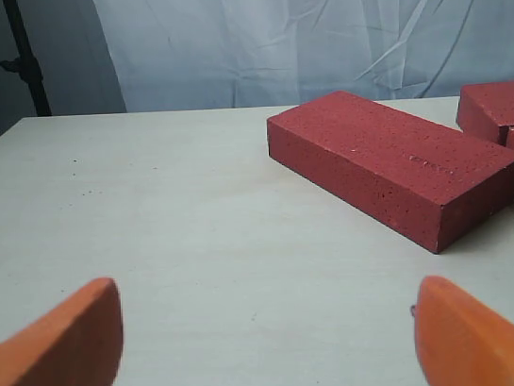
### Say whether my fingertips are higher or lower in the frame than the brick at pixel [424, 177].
Lower

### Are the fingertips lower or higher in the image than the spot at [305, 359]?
Higher

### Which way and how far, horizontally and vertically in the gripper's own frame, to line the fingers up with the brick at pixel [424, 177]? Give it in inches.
5.5 in to the right; 2.4 in down

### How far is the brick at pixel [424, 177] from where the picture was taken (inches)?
About 16.0 in

